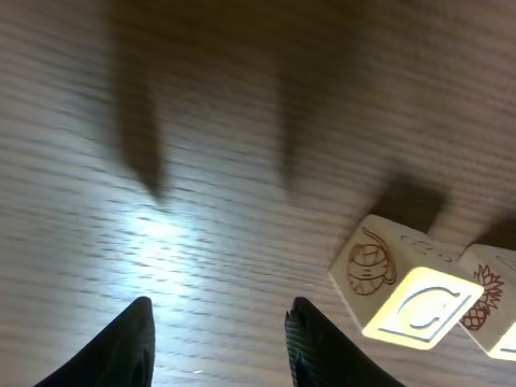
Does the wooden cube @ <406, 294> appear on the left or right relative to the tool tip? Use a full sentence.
With respect to the fingers, the wooden cube @ <406, 294> is located on the right.
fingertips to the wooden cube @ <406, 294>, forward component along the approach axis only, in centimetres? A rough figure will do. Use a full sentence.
The gripper's remaining advance to be level with the wooden cube @ <406, 294> is 1 cm.
